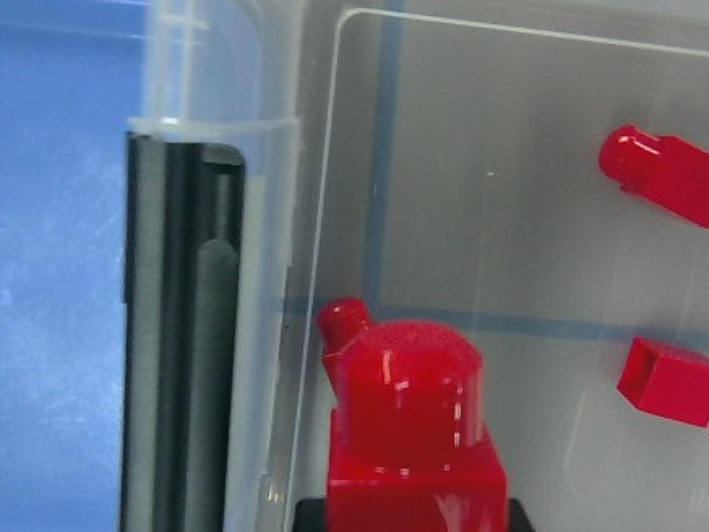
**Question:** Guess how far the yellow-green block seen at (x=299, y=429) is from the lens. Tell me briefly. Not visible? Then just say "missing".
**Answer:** missing

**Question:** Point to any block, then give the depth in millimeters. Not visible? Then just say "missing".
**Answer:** (x=411, y=482), 121mm

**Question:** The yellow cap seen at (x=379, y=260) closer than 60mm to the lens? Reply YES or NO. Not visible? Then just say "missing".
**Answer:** missing

